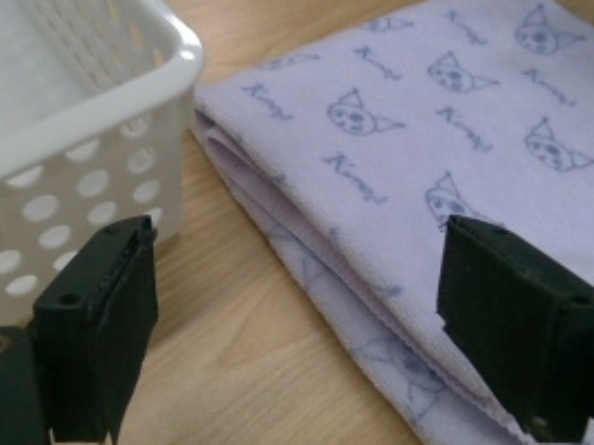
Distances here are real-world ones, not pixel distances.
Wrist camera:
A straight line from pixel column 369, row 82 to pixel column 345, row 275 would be 93 mm long.
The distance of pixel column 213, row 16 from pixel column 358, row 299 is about 189 mm.
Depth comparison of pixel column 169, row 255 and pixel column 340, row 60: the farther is pixel column 340, row 60.
